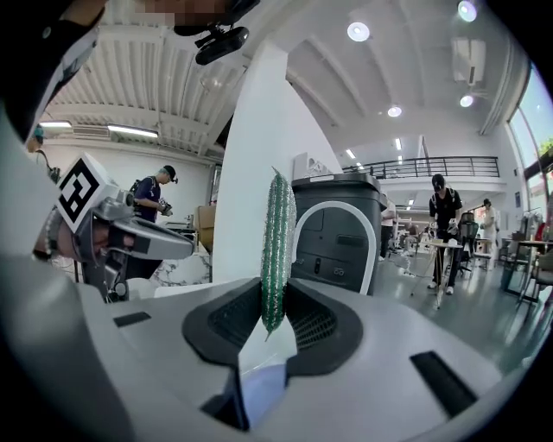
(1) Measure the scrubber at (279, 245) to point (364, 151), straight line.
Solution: 605.7 cm
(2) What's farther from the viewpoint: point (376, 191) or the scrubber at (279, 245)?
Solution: Point (376, 191)
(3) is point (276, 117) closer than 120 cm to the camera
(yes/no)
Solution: Yes
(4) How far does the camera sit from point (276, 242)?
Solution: 10.1 cm
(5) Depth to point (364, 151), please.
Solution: 433.1 cm
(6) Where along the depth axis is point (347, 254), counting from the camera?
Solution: 58.4 cm
